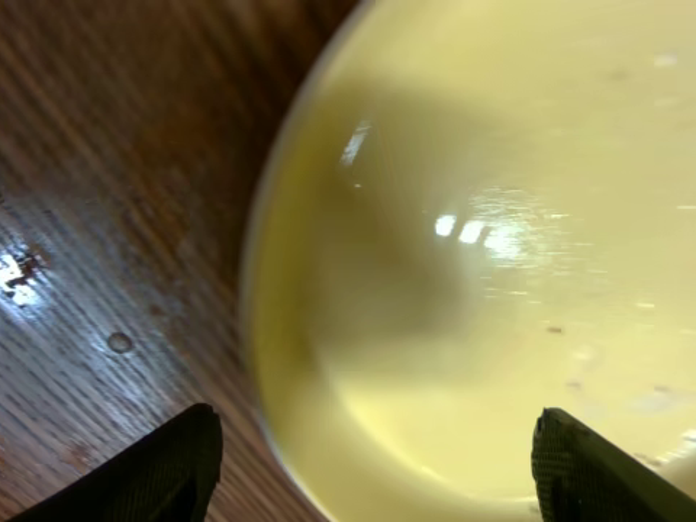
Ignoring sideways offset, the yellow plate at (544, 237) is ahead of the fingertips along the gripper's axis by 1.6 in.
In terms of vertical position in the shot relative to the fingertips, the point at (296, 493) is further down.
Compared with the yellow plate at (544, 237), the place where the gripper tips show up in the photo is lower.
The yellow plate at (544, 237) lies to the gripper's right.
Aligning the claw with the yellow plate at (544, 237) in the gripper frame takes 1.7 in right and 1.0 in up.
